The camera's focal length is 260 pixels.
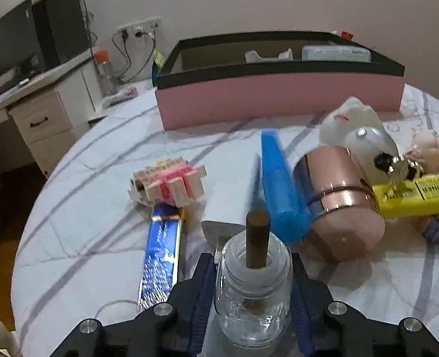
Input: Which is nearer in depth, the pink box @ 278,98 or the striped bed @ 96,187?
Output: the striped bed
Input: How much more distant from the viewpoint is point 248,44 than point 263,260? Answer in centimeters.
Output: 32.3cm
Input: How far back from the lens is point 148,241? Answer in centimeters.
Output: 13.5cm
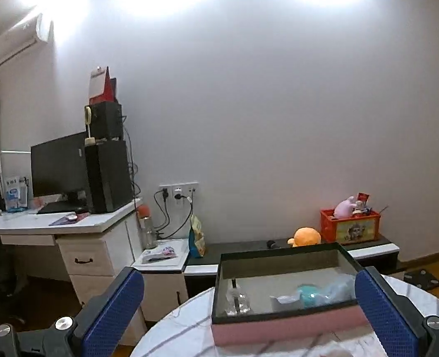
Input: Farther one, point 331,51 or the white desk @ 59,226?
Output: point 331,51
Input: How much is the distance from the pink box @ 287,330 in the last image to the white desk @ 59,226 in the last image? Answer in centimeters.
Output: 112.3cm
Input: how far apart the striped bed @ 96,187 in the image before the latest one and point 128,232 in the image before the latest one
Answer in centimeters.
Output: 6.5cm
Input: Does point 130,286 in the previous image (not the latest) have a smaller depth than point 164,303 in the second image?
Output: yes
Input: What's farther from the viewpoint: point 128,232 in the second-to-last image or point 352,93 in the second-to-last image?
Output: point 352,93 in the second-to-last image
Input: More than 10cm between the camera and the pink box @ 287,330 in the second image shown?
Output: yes
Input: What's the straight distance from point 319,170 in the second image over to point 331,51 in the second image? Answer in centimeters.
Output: 75.9cm
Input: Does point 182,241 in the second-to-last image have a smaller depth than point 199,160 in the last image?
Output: yes
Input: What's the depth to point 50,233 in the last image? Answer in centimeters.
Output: 103.8cm
